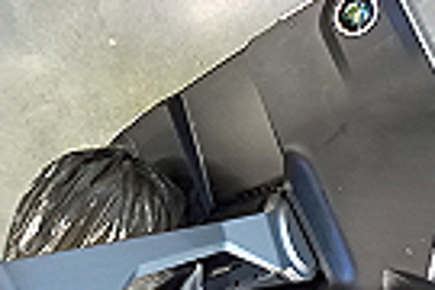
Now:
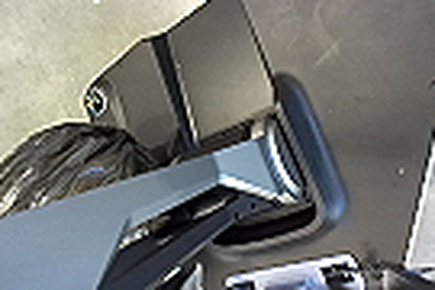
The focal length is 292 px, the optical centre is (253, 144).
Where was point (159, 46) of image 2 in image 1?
[175, 110]
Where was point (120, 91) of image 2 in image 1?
[139, 147]
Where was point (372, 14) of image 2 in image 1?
[377, 100]
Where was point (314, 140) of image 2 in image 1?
[324, 217]
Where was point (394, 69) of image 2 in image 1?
[400, 154]
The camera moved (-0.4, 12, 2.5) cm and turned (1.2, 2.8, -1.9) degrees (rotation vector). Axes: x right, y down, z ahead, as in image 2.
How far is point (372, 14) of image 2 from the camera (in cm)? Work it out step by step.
Match in image 1: (377, 100)
Lens distortion: small
Without the rotation = (377, 100) rotated by (-1.2, -2.8, 1.9) degrees = (361, 111)
Parallax in y = 111 - 14 = 97 px
Pixels from centre = 111 - 144 = -33 px
Depth = (focal length * move down - pixels from centre * move ahead) / parallax = (292 * 12 - (-33) * 2.5) / 97 = (3504 - (-82.5)) / 97 = 3586.5 / 97 = 37.0 cm
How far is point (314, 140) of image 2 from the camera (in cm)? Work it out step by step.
Match in image 1: (324, 217)
Lens distortion: small
Without the rotation = (324, 217) rotated by (-1.2, -2.8, 1.9) degrees = (307, 225)
Parallax in y = 225 - 140 = 85 px
Pixels from centre = 225 - 144 = 81 px
Depth = (focal length * move down - pixels from centre * move ahead) / parallax = (292 * 12 - 81 * 2.5) / 85 = (3504 - 202.5) / 85 = 3301.5 / 85 = 38.8 cm
